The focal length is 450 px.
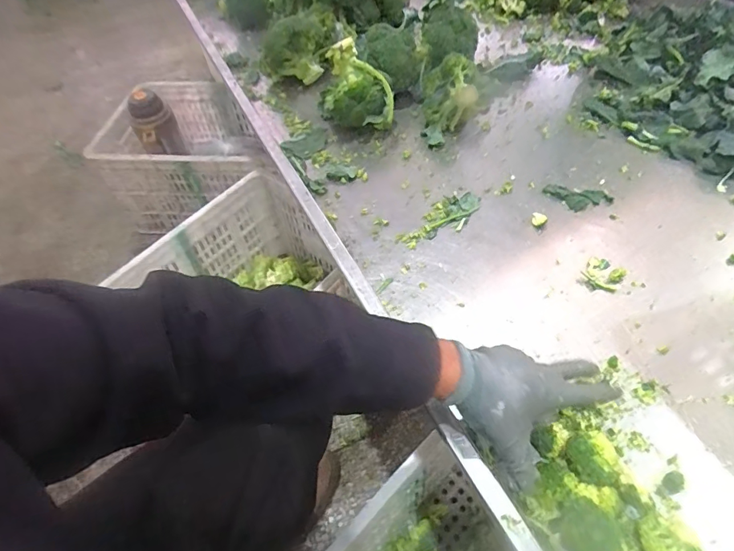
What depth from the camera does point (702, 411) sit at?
0.502m

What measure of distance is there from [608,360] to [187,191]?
40.43 inches

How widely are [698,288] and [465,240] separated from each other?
315 millimetres

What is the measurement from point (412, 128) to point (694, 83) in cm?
52.5

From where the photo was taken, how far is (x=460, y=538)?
2.478 feet

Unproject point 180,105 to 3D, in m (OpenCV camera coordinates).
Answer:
(-0.545, -0.497, 1.314)

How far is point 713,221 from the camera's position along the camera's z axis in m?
0.685

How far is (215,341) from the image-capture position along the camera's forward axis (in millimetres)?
339

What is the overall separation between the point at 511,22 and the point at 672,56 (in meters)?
0.391

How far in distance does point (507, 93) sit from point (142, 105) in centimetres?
90.3

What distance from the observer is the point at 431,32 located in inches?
36.65

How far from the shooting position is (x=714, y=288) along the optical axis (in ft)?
1.979

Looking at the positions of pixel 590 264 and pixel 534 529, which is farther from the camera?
pixel 590 264

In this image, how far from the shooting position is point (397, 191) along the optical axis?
0.754 metres

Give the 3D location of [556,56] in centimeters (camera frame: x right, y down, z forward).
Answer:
(42.4, -49.0, 100.6)

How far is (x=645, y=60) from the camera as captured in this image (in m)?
0.907

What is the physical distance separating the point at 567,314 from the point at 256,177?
711 mm

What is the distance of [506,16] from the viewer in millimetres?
1145

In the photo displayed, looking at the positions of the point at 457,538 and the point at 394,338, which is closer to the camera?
the point at 394,338

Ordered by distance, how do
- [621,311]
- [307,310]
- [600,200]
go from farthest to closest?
[600,200] → [621,311] → [307,310]

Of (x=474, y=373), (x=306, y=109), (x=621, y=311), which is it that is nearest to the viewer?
(x=474, y=373)

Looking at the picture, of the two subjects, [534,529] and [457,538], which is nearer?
[534,529]

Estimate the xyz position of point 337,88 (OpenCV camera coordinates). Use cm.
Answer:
(-5.4, -34.2, 82.5)
